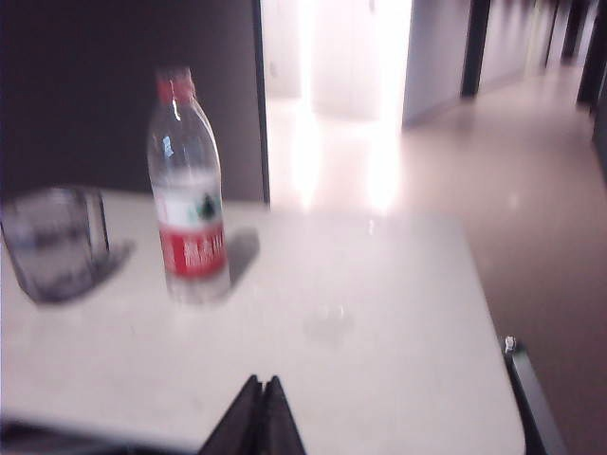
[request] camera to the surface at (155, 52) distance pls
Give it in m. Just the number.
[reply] 1.681
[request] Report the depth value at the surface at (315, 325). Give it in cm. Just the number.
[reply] 40.5
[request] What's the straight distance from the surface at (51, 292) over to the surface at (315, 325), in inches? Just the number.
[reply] 10.4
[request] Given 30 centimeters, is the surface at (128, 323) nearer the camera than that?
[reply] no
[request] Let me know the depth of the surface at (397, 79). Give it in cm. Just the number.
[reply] 482.2
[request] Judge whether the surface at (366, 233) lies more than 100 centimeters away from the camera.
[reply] no
